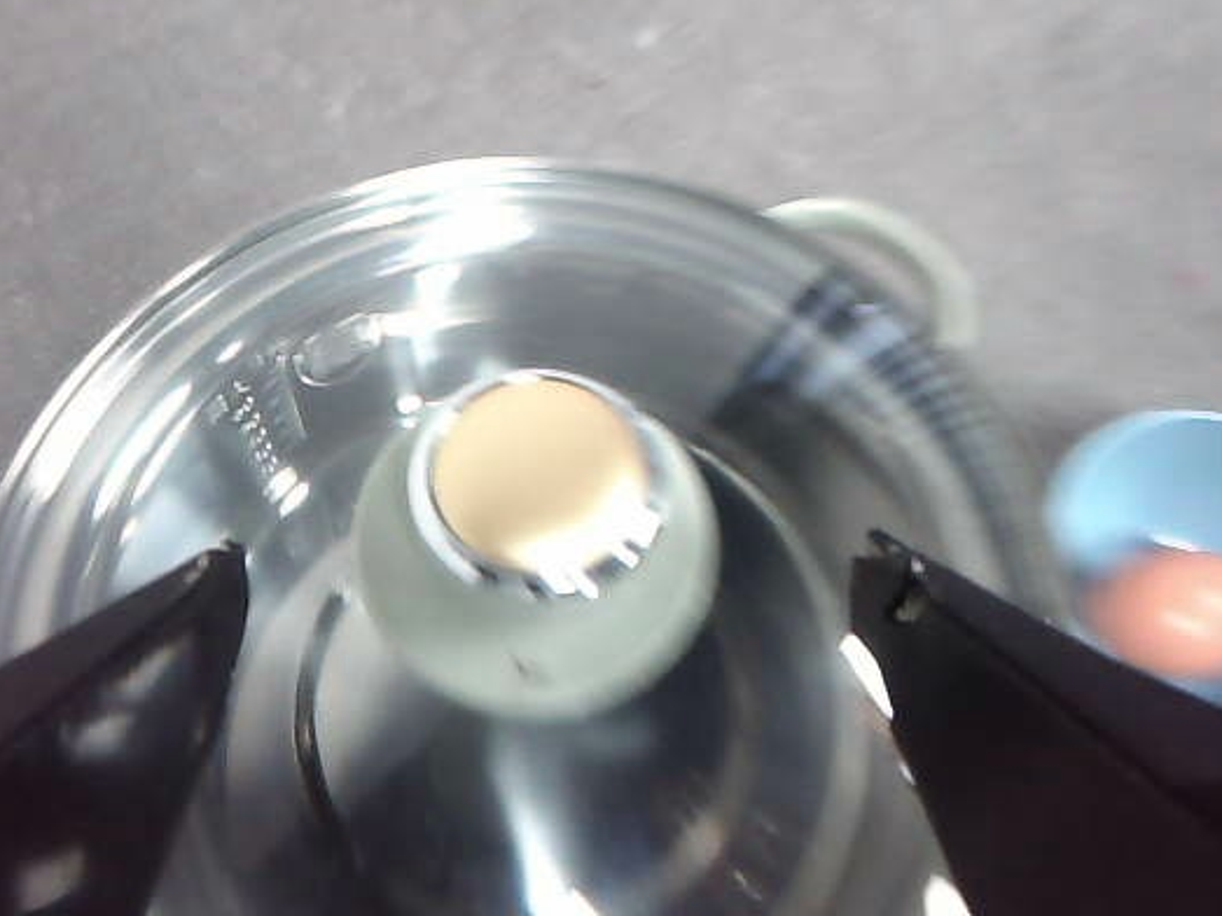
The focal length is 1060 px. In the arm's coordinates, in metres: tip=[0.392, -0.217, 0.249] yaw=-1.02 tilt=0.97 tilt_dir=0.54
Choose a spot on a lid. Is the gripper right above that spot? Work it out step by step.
Lid: pixel (741, 396)
Spot straight below the gripper: (547, 875)
Error right in the picture ≈ 0.057 m
Error up in the picture ≈ 0.113 m
Picture right, in the arm's axes = (cos(yaw), sin(yaw)) = (cos(-1.02), sin(-1.02)) = (0.523, -0.852)
Picture up, in the arm's axes = (-sin(yaw), cos(yaw)) = (0.852, 0.523)
Move = error right × picture right + error up × picture up = 0.057 × (0.523, -0.852) + 0.113 × (0.852, 0.523) = (0.126, 0.011) m
Target = tip + move = (0.392, -0.217) + (0.126, 0.011) = (0.518, -0.206) m
Length of the move = √(0.126² + 0.011²) = 0.126 m
Lined up (within 0.02 m)? 0.126 ≥ 0.02, so no
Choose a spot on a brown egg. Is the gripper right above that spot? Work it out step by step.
Brown egg: pixel (1188, 613)
Spot straight below the gripper: (547, 875)
Error right in the picture ≈ 0.206 m
Error up in the picture ≈ 0.074 m
Picture right, in the arm's axes = (cos(yaw), sin(yaw)) = (cos(-1.02), sin(-1.02)) = (0.523, -0.852)
Picture up, in the arm's axes = (-sin(yaw), cos(yaw)) = (0.852, 0.523)
Move = error right × picture right + error up × picture up = 0.206 × (0.523, -0.852) + 0.074 × (0.852, 0.523) = (0.171, -0.137) m
Target = tip + move = (0.392, -0.217) + (0.171, -0.137) = (0.563, -0.354) m
Length of the move = √(0.171² + (-0.137)²) = 0.219 m
Lined up (within 0.02 m)? 0.219 ≥ 0.02, so no
